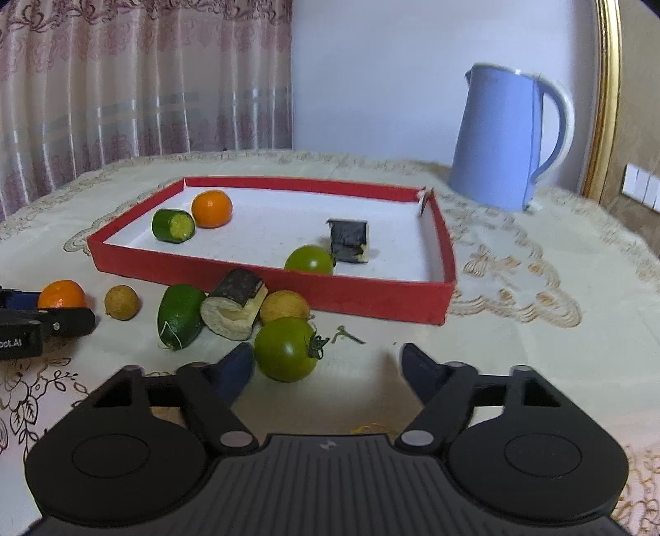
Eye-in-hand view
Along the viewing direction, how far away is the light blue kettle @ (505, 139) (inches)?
14.8 inches.
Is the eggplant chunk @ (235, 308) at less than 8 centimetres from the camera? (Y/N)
N.
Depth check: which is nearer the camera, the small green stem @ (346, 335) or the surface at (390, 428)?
The surface at (390, 428).
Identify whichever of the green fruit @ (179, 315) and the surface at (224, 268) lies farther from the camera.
The surface at (224, 268).
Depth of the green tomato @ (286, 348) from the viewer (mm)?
150 millimetres.
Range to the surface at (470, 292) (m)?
0.235 metres.
